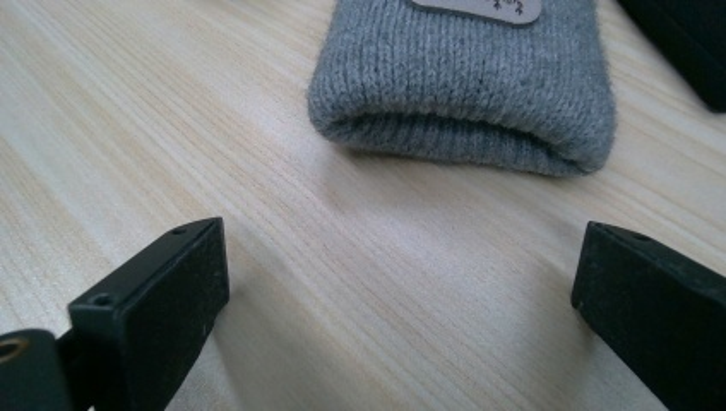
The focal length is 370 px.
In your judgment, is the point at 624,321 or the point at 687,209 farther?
the point at 687,209

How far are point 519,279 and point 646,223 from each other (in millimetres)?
44

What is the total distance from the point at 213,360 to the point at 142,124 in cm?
8.4

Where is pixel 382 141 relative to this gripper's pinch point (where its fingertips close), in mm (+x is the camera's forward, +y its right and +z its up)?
(-2, -3, 25)

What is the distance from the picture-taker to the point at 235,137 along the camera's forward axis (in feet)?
0.407

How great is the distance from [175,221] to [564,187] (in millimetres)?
119

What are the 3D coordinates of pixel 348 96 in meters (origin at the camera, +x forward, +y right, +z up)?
(0.093, -0.003, 0.027)

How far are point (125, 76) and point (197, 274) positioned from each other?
4.18 inches

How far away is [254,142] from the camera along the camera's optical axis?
0.403 ft

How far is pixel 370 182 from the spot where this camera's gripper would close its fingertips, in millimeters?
16

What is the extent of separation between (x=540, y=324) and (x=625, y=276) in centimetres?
3.2

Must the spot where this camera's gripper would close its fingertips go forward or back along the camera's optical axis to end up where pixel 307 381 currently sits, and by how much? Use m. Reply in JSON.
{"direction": "back", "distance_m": 0.022}

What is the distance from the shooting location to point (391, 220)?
11.0cm

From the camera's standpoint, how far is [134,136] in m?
0.125

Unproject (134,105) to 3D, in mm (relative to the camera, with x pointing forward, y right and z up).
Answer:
(131, -81, 35)

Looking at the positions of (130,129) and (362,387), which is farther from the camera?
(130,129)

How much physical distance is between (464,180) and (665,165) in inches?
2.58

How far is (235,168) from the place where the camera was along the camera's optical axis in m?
0.118

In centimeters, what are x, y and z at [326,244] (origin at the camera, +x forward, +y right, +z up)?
(10.7, -1.0, -1.1)

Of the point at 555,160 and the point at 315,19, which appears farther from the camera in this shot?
the point at 315,19

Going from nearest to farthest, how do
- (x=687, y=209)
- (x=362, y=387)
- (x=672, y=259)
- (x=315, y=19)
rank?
(x=672, y=259) → (x=362, y=387) → (x=687, y=209) → (x=315, y=19)

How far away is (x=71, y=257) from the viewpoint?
105 millimetres

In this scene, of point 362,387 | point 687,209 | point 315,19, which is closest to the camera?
point 362,387

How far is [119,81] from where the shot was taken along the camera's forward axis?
0.447 ft

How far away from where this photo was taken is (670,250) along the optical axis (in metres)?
0.069

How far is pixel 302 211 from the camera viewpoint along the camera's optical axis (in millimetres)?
112

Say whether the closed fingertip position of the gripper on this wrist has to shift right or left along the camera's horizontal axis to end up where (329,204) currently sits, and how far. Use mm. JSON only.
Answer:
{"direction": "left", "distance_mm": 19}
